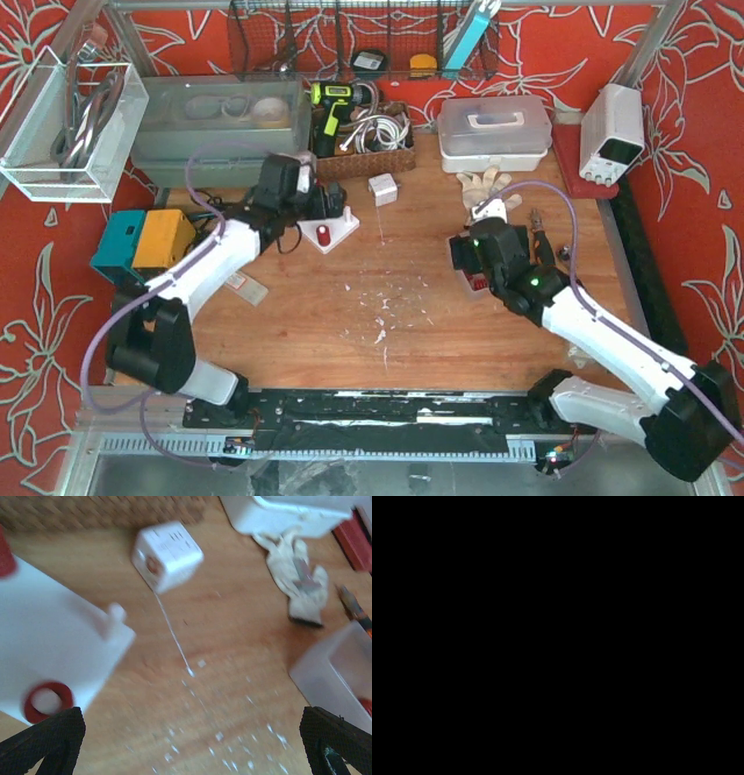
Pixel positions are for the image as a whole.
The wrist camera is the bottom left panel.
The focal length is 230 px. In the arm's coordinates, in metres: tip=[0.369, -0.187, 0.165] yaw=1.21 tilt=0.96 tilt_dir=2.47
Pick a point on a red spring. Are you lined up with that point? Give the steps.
Red spring: pixel (49, 700)
Going straight down, the gripper lands at: (132, 733)
Gap right in the picture: about -0.065 m
Gap up in the picture: about 0.015 m
Picture right, in the arm's axes = (cos(yaw), sin(yaw)) = (cos(1.21), sin(1.21)) = (0.353, 0.936)
Picture up, in the arm's axes = (-sin(yaw), cos(yaw)) = (-0.936, 0.353)
Move = gap right * picture right + gap up * picture up = -0.065 * (0.353, 0.936) + 0.015 * (-0.936, 0.353) = (-0.037, -0.056) m
Goal = tip + move = (0.369, -0.187) + (-0.037, -0.056) = (0.332, -0.243) m
Length of the move = sqrt((-0.037)^2 + (-0.056)^2) = 0.067 m
Lined up (within 0.02 m)? 0.067 >= 0.02, so no
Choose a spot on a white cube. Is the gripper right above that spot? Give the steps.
White cube: pixel (167, 556)
Going straight down, the gripper lands at: (132, 733)
Gap right in the picture: about 0.008 m
Gap up in the picture: about 0.173 m
Picture right, in the arm's axes = (cos(yaw), sin(yaw)) = (cos(1.21), sin(1.21)) = (0.353, 0.936)
Picture up, in the arm's axes = (-sin(yaw), cos(yaw)) = (-0.936, 0.353)
Move = gap right * picture right + gap up * picture up = 0.008 * (0.353, 0.936) + 0.173 * (-0.936, 0.353) = (-0.159, 0.069) m
Goal = tip + move = (0.369, -0.187) + (-0.159, 0.069) = (0.210, -0.118) m
Length of the move = sqrt((-0.159)^2 + 0.069^2) = 0.173 m
Lined up (within 0.02 m)? 0.173 >= 0.02, so no
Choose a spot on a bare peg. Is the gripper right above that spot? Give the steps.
Bare peg: pixel (114, 615)
Going straight down, the gripper lands at: (132, 733)
Gap right in the picture: about -0.035 m
Gap up in the picture: about 0.083 m
Picture right, in the arm's axes = (cos(yaw), sin(yaw)) = (cos(1.21), sin(1.21)) = (0.353, 0.936)
Picture up, in the arm's axes = (-sin(yaw), cos(yaw)) = (-0.936, 0.353)
Move = gap right * picture right + gap up * picture up = -0.035 * (0.353, 0.936) + 0.083 * (-0.936, 0.353) = (-0.090, -0.003) m
Goal = tip + move = (0.369, -0.187) + (-0.090, -0.003) = (0.279, -0.190) m
Length of the move = sqrt((-0.090)^2 + (-0.003)^2) = 0.090 m
Lined up (within 0.02 m)? 0.090 >= 0.02, so no
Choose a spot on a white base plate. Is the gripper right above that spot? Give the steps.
White base plate: pixel (53, 647)
Going straight down, the gripper lands at: (132, 733)
Gap right in the picture: about -0.082 m
Gap up in the picture: about 0.071 m
Picture right, in the arm's axes = (cos(yaw), sin(yaw)) = (cos(1.21), sin(1.21)) = (0.353, 0.936)
Picture up, in the arm's axes = (-sin(yaw), cos(yaw)) = (-0.936, 0.353)
Move = gap right * picture right + gap up * picture up = -0.082 * (0.353, 0.936) + 0.071 * (-0.936, 0.353) = (-0.095, -0.052) m
Goal = tip + move = (0.369, -0.187) + (-0.095, -0.052) = (0.274, -0.239) m
Length of the move = sqrt((-0.095)^2 + (-0.052)^2) = 0.108 m
Lined up (within 0.02 m)? 0.108 >= 0.02, so no
